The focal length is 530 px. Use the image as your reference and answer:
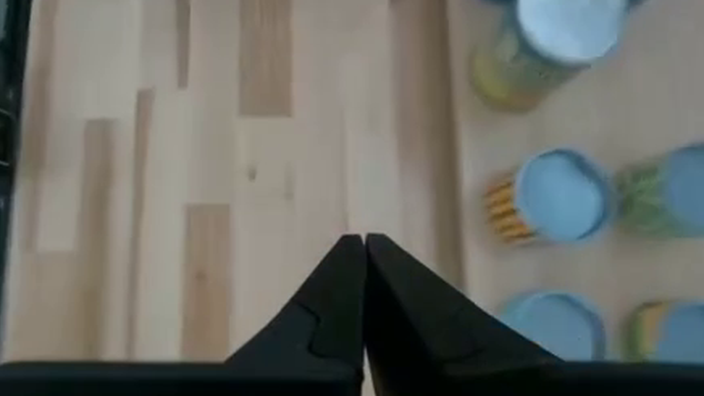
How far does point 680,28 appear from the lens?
0.425 m

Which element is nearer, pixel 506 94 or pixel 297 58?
pixel 506 94

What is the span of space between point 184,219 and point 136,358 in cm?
11.4

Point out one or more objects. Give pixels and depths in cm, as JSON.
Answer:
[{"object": "cans", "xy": [562, 193], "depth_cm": 34.6}]

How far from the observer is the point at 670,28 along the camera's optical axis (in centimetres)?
42.4

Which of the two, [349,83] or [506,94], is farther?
[349,83]

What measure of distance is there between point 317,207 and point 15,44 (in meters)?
0.300

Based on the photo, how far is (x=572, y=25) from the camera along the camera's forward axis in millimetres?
314

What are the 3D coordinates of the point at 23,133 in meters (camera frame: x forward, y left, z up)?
(0.422, 0.277, 0.054)

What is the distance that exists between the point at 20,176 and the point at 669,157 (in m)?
0.484

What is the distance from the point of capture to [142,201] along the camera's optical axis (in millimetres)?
422

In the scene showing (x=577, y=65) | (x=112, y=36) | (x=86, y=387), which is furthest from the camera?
(x=112, y=36)

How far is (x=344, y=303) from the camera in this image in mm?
76

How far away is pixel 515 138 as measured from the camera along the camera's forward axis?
403 mm

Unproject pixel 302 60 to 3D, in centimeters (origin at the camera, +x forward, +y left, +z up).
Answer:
(44.7, 4.3, 11.8)

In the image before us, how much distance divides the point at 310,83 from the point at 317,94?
0.038ft

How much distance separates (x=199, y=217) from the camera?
424mm

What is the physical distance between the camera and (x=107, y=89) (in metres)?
0.431
